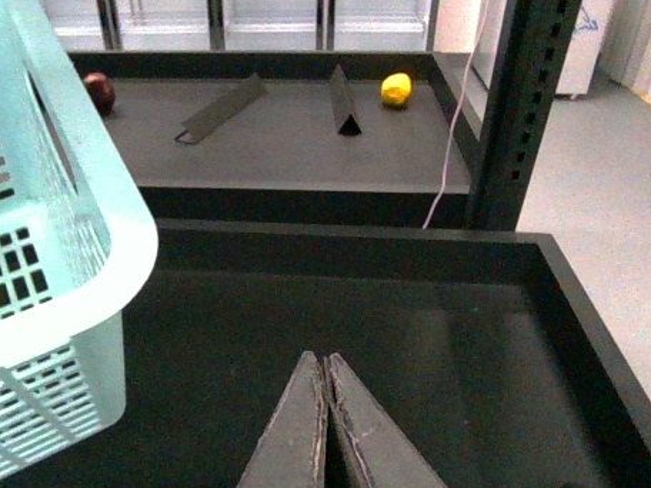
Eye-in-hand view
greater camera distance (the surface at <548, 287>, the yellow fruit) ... the yellow fruit
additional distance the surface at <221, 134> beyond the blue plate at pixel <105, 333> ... no blue plate in view
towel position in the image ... not found
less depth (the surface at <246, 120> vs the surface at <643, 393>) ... the surface at <643, 393>
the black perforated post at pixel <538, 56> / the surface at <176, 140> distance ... 71.0 cm
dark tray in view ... 1
